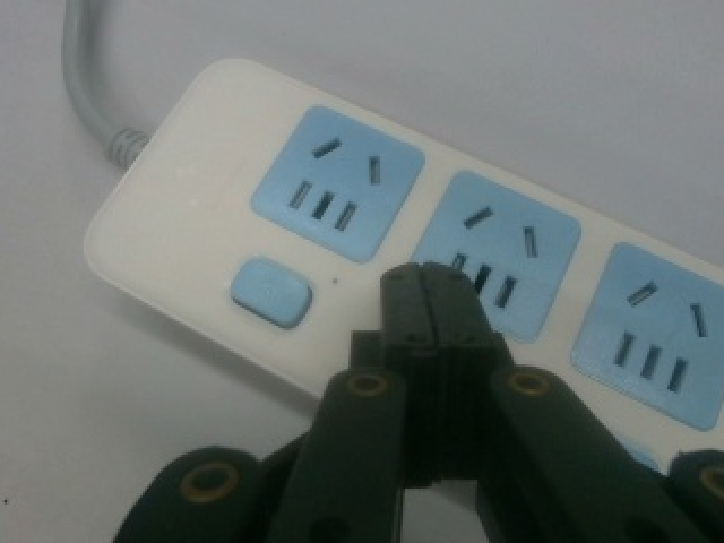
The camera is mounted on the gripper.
Question: Locate the white power strip with one point.
Answer: <354, 308>

Question: Where in the image can you see a blue switch?
Answer: <272, 292>

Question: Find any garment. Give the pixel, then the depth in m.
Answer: no garment in this image

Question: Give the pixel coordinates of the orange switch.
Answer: not found

